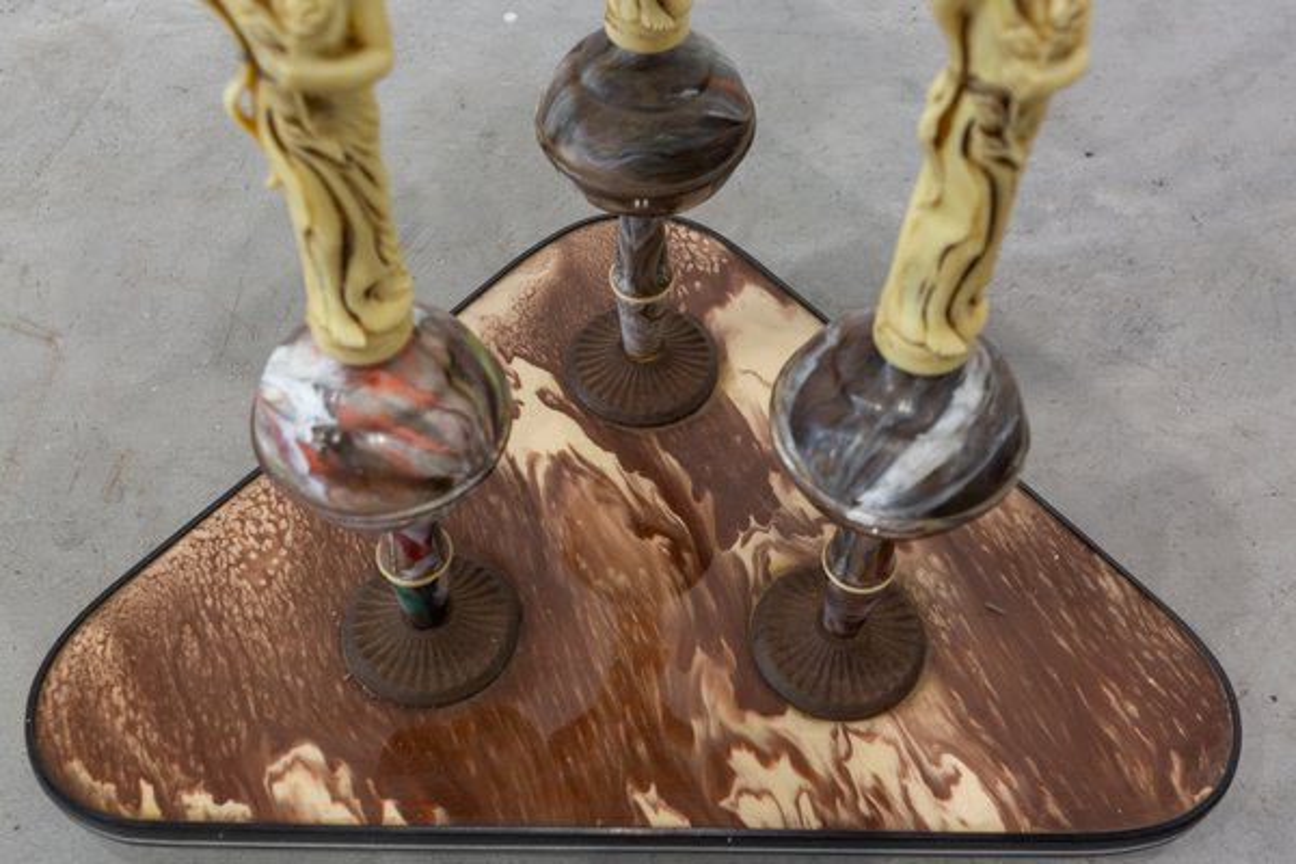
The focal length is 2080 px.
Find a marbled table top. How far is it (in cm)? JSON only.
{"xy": [633, 644], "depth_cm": 161.0}
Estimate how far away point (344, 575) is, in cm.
164.6
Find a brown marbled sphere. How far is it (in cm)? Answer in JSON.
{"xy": [646, 124], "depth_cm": 150.6}
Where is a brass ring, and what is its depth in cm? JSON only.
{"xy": [424, 577], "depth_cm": 152.0}
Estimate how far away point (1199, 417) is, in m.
1.949
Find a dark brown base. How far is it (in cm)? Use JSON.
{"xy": [830, 655], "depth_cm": 158.3}
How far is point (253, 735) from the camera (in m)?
1.570
